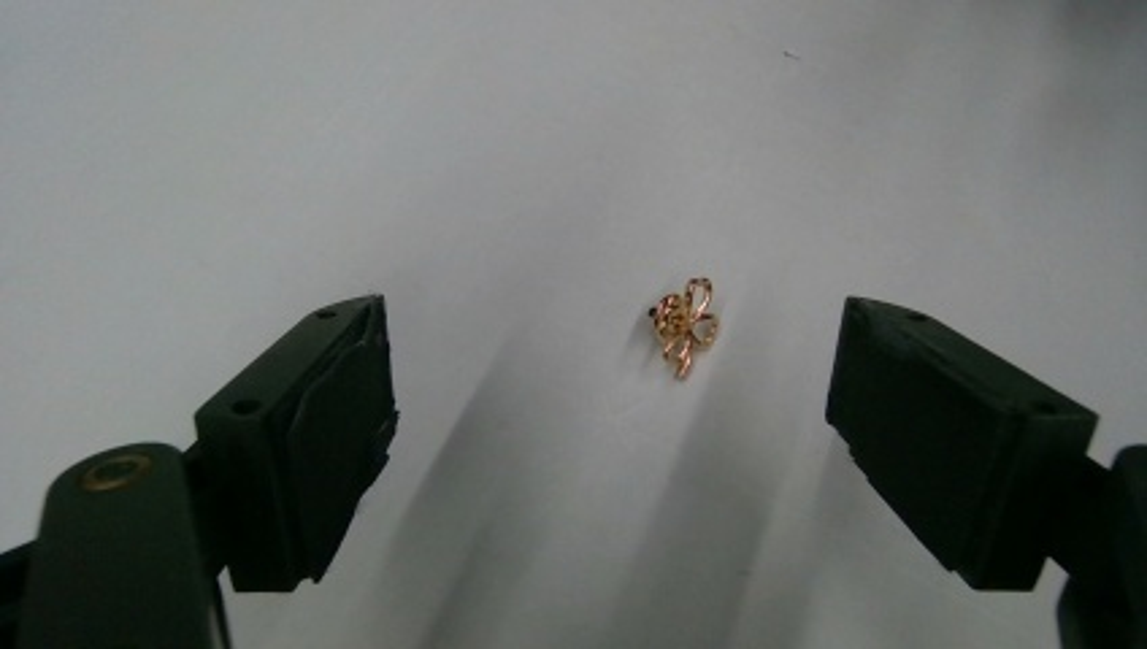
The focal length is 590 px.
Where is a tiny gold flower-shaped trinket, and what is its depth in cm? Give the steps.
Position in the image: (685, 325)
Edge pixels: (681, 294), (688, 375)
Size in the image = √((688 - 681)² + (375 - 294)²) = 81 px
Actual size ≈ 1.8 cm
Distance from the camera = focal length × actual size / size in the image = 590 × 1.8 / 81 = 13.1 cm
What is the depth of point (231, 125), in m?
0.149
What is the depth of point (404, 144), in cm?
14.8
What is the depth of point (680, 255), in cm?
13.9
